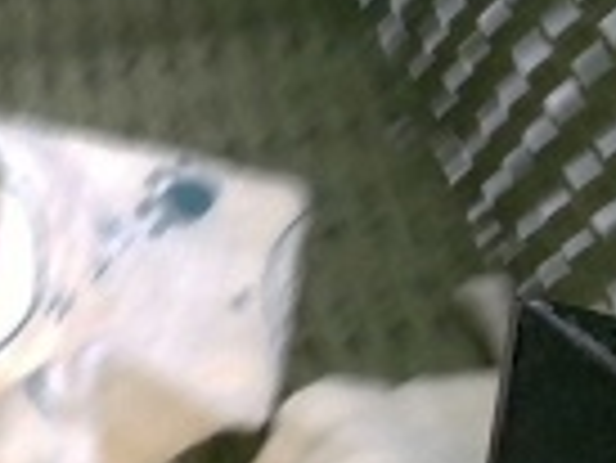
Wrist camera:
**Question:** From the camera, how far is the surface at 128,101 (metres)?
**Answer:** 0.222 m

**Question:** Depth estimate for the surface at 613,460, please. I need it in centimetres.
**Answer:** 9.0 cm

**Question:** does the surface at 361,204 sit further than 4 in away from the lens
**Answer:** yes

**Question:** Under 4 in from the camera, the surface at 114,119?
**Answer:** no

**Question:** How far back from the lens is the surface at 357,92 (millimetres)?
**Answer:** 242 mm

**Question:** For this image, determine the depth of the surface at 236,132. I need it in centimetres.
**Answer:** 22.5 cm

